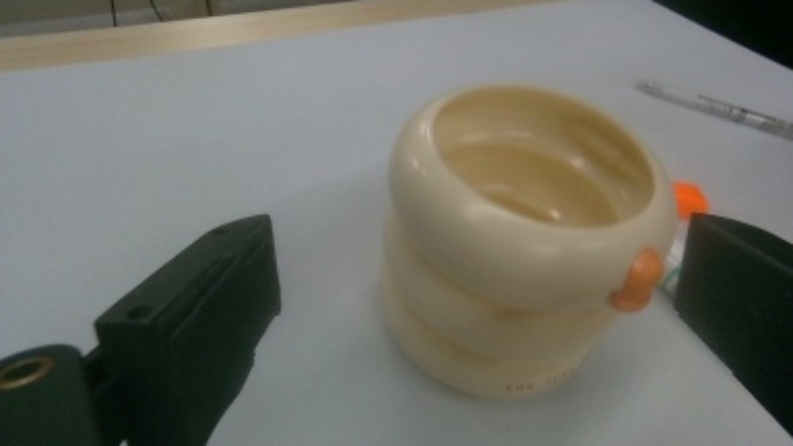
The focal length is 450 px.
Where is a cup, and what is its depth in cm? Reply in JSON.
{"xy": [523, 236], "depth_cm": 12.6}
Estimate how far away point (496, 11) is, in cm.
48.7
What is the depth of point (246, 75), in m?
0.332
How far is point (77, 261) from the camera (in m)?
0.207
